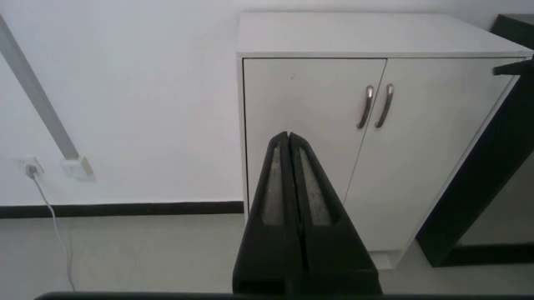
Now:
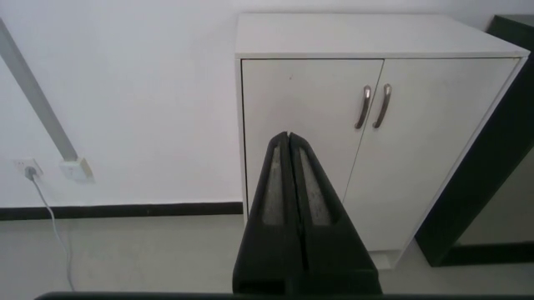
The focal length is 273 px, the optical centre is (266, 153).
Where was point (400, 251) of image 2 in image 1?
[401, 251]
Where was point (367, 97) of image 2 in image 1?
[369, 96]
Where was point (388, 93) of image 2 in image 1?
[390, 93]
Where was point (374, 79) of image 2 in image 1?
[376, 79]
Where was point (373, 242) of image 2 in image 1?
[373, 243]
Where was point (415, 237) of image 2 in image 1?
[416, 238]
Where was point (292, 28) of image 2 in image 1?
[294, 27]
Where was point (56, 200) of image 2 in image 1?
[57, 198]
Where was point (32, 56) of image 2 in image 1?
[33, 54]
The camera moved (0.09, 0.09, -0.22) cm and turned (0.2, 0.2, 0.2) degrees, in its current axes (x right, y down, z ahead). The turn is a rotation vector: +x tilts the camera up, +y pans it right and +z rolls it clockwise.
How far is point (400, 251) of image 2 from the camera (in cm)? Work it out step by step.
Match in image 1: (401, 251)
Lens distortion: small
With the camera's turn undone = (401, 251) rotated by (-0.2, -0.2, -0.2) degrees = (400, 251)
Shift in x = 400 - 400 = 0 px, too small to triangulate
Depth by eye ≈ 81.7 cm
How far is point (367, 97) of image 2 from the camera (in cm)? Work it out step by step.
Match in image 1: (369, 96)
Lens distortion: small
With the camera's turn undone = (369, 96) rotated by (-0.2, -0.2, -0.2) degrees = (368, 97)
Shift in x = 368 - 367 = 1 px, too small to triangulate
Depth by eye ≈ 45.3 cm
